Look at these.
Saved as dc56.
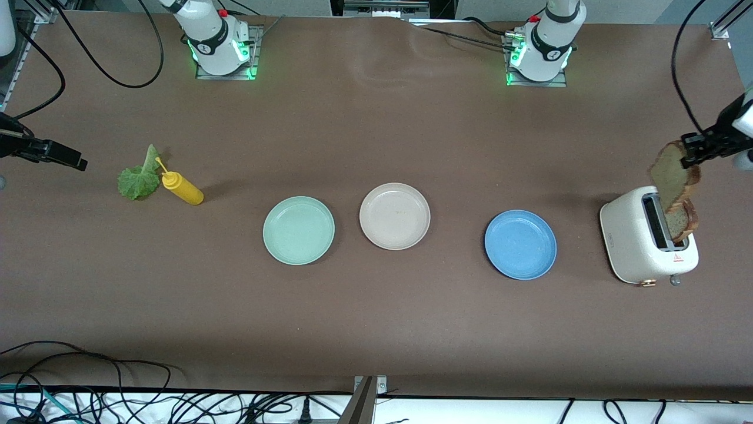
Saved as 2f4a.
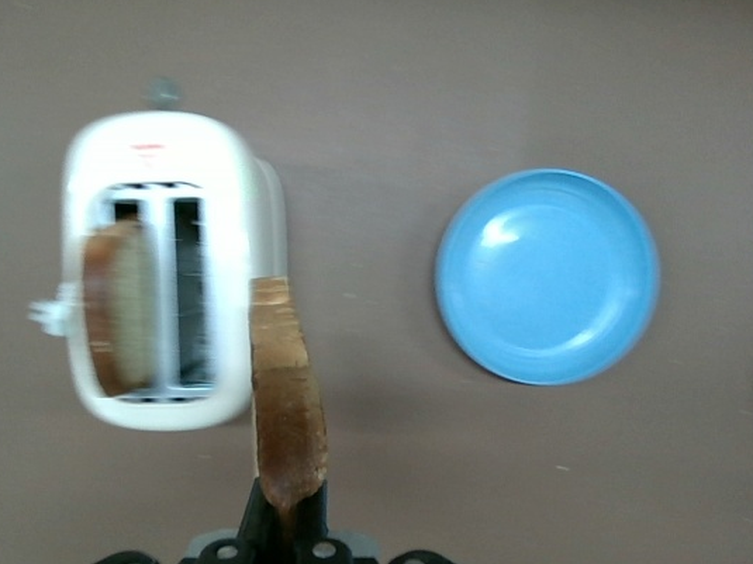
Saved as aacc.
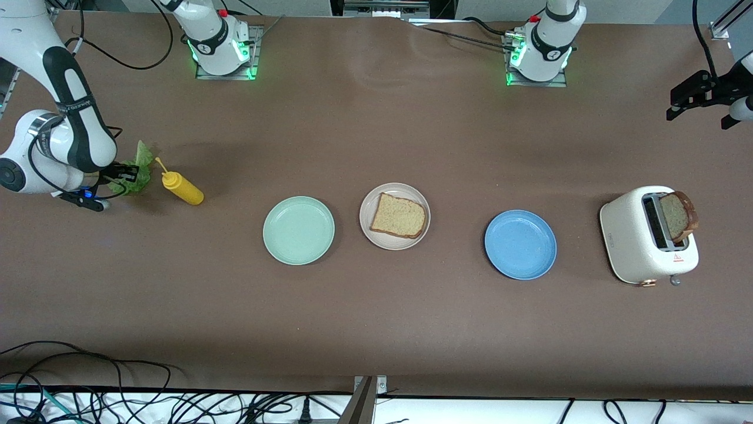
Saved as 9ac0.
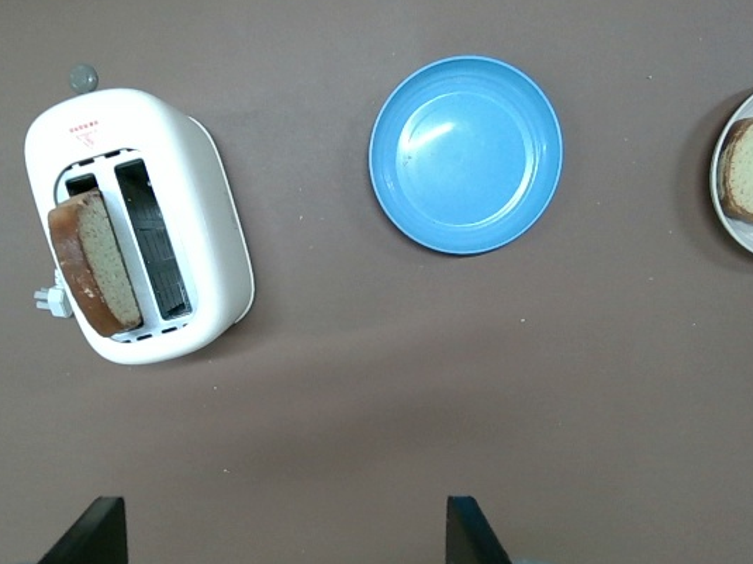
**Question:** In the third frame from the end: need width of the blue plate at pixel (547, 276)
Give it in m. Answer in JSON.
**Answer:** {"estimate_m": 0.206}

